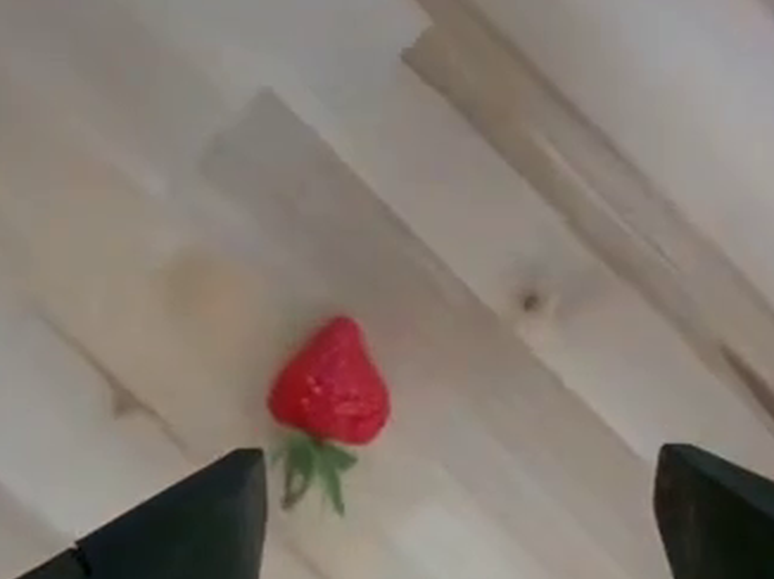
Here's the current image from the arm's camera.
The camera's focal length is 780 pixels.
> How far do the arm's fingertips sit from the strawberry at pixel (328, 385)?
9.7 centimetres.
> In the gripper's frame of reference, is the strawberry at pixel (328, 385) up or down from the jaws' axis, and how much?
Down by 2.2 centimetres.
